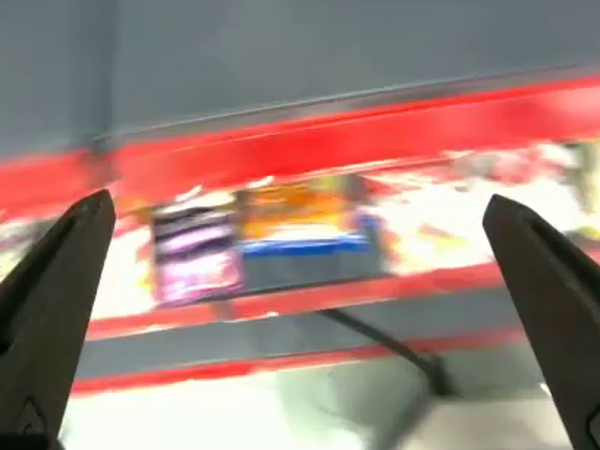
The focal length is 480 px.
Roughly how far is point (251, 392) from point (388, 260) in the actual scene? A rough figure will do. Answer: 56 centimetres
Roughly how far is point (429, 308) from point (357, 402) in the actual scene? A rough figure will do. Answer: 25 centimetres
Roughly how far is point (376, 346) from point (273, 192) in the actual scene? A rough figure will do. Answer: 48 centimetres
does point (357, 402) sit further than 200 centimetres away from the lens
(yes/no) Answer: no
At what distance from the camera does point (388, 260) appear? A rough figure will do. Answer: 64 centimetres
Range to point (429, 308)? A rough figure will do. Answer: 100 centimetres
